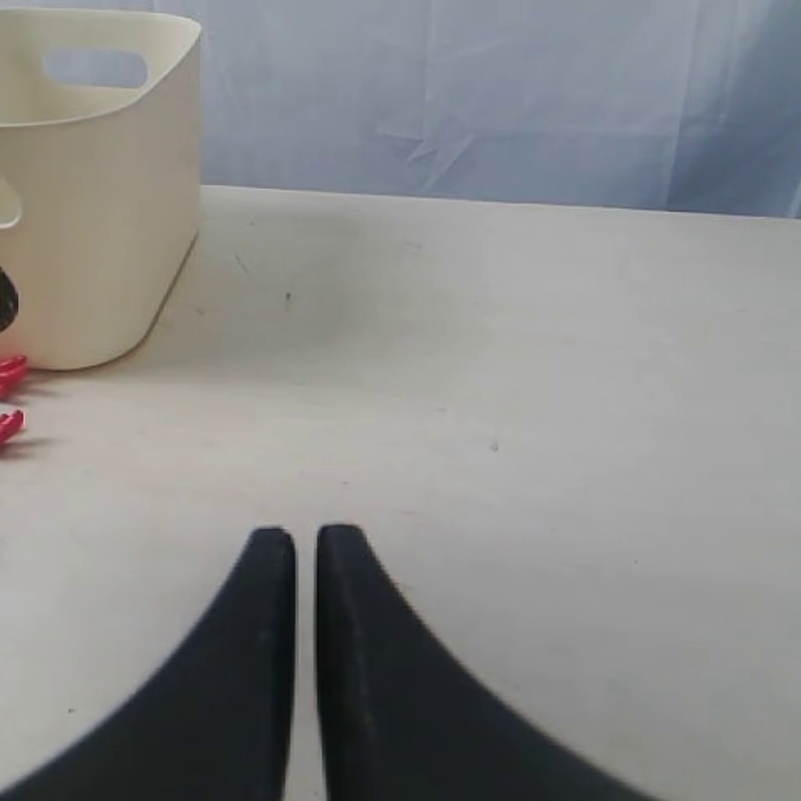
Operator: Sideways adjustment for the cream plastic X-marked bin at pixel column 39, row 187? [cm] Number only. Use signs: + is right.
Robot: -11.8
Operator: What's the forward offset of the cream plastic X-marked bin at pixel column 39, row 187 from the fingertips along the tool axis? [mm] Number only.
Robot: 279
